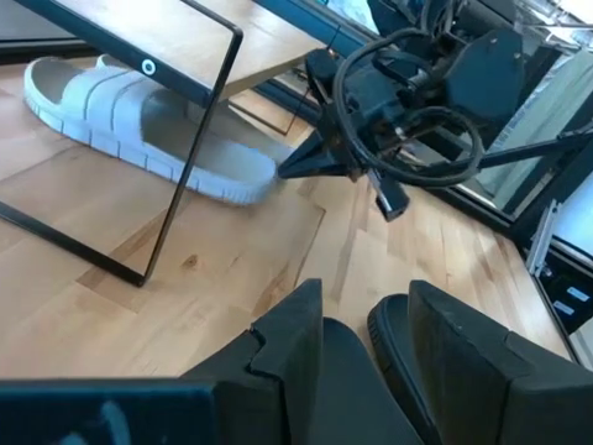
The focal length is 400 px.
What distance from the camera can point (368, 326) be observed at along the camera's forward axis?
1.195 feet

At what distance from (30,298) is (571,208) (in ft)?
2.837

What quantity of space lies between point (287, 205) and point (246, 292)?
0.154 meters

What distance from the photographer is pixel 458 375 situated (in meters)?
0.072

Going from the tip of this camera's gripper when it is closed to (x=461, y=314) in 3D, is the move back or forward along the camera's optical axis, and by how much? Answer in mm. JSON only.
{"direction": "back", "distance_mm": 29}

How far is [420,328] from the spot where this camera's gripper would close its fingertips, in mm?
19

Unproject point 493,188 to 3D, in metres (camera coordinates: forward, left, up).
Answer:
(0.779, -0.400, 0.069)

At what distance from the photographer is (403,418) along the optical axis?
0.944 feet

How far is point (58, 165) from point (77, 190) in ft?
0.119

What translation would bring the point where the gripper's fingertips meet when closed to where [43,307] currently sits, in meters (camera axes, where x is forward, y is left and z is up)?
(0.148, 0.173, -0.032)

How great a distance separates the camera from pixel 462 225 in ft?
2.083

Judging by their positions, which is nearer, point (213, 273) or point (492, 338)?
point (492, 338)

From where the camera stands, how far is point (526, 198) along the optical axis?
766mm

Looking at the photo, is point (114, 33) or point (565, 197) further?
point (565, 197)

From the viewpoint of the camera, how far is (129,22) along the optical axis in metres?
0.245

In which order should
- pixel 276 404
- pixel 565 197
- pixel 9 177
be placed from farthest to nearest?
pixel 565 197 → pixel 9 177 → pixel 276 404

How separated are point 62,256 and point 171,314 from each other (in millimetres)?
84

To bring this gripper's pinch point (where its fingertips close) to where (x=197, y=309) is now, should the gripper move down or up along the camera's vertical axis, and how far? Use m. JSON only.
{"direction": "down", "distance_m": 0.044}

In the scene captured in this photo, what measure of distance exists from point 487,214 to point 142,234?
2.062 ft

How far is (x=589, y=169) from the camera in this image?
673 millimetres

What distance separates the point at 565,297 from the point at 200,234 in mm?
709

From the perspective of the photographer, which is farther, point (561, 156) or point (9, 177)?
point (561, 156)

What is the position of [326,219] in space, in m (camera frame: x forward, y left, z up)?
(0.479, -0.037, 0.004)

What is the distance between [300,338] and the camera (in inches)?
2.84

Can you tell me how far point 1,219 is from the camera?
0.292 meters

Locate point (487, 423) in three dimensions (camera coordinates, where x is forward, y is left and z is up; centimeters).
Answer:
(6.2, -3.1, -3.3)

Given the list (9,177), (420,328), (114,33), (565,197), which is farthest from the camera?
(565,197)
